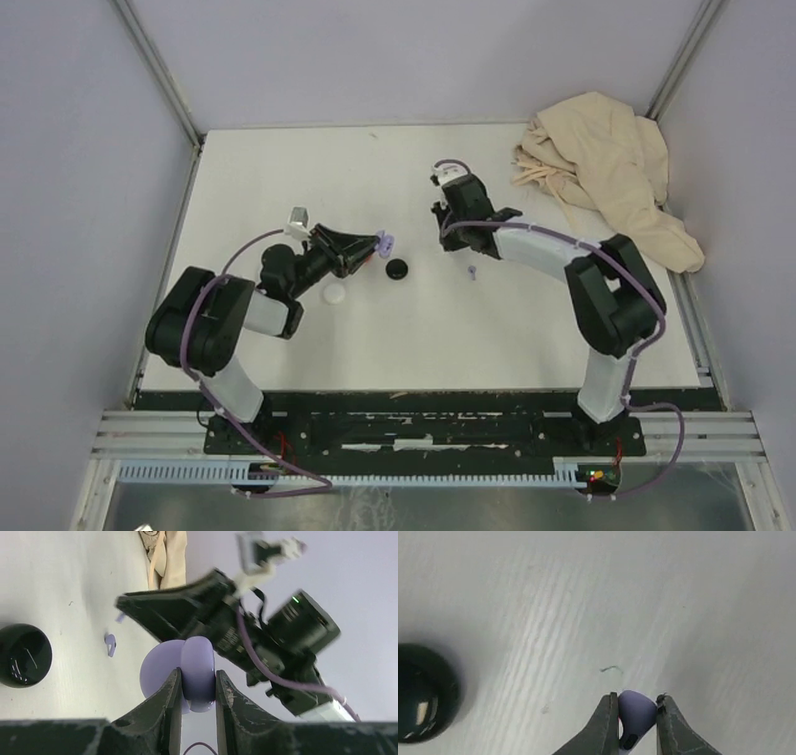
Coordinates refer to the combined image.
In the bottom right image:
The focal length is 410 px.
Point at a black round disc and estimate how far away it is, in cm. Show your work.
Position in the image: (407, 692)
Edges: (407, 643), (407, 743)
Size in the image = 743 - 643 = 100 px
Real size: about 4.7 cm
Depth = focal length * real size / size in the image = 410 * 4.7 / 100 = 19.3 cm
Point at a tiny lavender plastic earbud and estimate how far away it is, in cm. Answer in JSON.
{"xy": [636, 708], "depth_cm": 14.2}
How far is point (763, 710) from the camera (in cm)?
19.8
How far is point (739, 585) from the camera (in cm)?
19.1
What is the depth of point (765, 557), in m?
0.19
